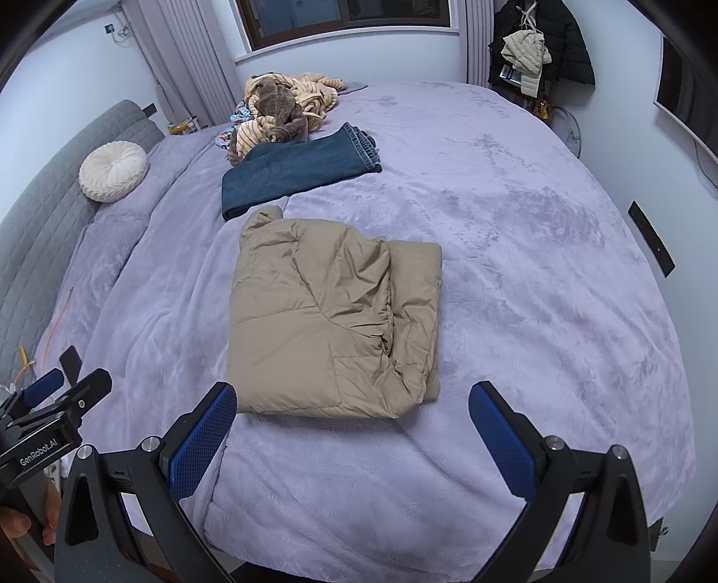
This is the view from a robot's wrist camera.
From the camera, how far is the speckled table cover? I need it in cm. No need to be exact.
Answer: Not found.
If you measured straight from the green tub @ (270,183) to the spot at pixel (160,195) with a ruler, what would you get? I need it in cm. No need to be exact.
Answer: Not in view.
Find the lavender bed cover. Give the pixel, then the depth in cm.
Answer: (530,278), 40 centimetres
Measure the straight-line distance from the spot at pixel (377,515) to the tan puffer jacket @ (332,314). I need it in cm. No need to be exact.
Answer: 26 centimetres.
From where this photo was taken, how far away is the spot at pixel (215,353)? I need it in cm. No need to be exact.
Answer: 42 centimetres.
